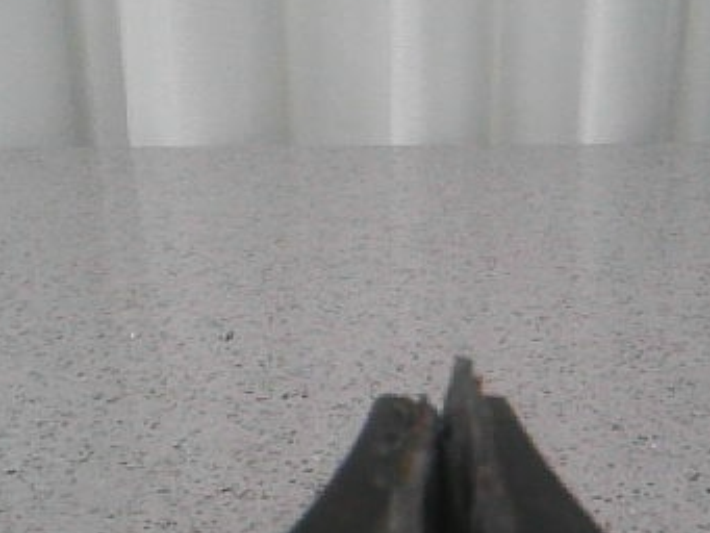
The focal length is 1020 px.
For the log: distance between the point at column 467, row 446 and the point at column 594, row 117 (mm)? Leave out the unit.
632
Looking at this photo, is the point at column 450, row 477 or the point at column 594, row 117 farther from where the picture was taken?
point at column 594, row 117
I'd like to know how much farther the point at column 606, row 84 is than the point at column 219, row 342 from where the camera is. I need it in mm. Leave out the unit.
283
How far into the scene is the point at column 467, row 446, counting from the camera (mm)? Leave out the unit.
105
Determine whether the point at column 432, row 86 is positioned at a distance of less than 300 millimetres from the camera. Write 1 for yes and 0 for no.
0
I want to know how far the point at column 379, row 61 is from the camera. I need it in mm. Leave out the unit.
704
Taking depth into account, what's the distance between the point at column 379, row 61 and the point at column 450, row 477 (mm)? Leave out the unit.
618
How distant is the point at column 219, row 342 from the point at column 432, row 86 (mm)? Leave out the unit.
348
